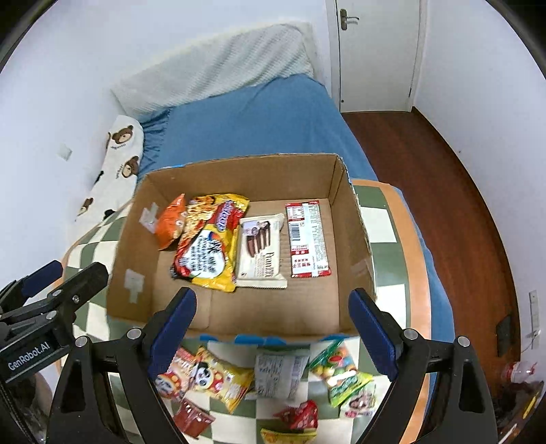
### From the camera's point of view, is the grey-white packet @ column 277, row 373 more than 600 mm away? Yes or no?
No.

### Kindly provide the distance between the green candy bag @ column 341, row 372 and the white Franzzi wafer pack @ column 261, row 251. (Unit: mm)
215

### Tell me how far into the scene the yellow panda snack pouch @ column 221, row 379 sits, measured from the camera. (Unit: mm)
240

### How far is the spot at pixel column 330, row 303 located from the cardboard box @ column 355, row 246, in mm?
93

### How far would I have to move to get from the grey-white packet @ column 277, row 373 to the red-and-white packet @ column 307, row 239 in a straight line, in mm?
208

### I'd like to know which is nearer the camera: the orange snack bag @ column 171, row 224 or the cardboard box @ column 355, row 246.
cardboard box

